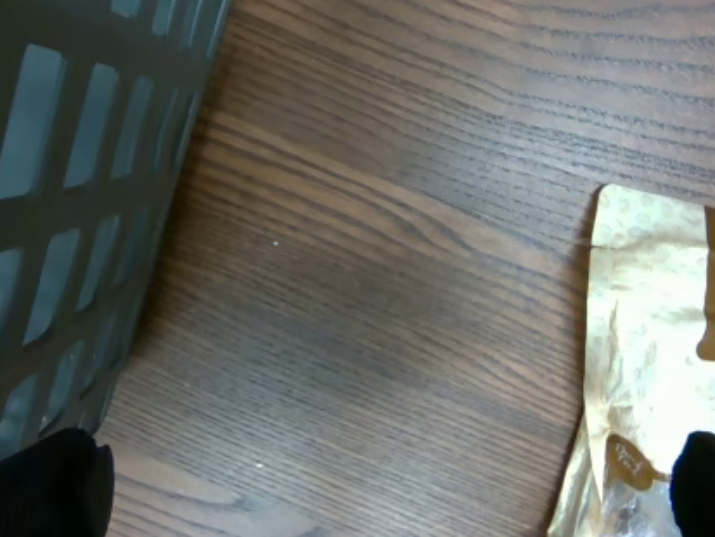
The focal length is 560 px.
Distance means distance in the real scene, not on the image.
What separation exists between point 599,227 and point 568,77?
63mm

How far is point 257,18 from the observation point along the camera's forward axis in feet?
0.744

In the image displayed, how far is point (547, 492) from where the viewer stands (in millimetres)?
257

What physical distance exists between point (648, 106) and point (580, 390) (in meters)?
0.123

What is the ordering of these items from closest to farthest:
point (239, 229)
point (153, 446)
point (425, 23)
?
1. point (425, 23)
2. point (239, 229)
3. point (153, 446)

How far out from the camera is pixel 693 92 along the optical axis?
0.219 metres

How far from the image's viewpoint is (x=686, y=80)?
219 millimetres

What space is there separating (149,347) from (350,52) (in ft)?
0.514

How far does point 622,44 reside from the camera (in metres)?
0.218

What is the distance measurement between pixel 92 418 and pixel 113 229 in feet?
0.271

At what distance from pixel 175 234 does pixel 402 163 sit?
0.337 feet

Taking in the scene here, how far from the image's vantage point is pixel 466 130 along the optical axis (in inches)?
9.01

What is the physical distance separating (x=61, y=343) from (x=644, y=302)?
217 mm

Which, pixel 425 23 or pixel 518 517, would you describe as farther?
pixel 518 517

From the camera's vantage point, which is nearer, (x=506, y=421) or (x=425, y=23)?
(x=425, y=23)

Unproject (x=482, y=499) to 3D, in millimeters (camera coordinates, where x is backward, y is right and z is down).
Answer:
(-260, 58, 108)

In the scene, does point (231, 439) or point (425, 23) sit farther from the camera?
point (231, 439)

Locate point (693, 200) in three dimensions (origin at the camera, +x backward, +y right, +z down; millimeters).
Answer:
(-227, 139, -28)

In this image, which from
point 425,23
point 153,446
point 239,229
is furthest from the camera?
point 153,446

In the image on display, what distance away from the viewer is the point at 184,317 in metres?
0.254

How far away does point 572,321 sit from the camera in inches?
9.47

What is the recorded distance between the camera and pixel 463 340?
9.68 inches

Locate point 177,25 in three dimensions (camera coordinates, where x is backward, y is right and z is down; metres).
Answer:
(-0.179, -0.057, -0.077)
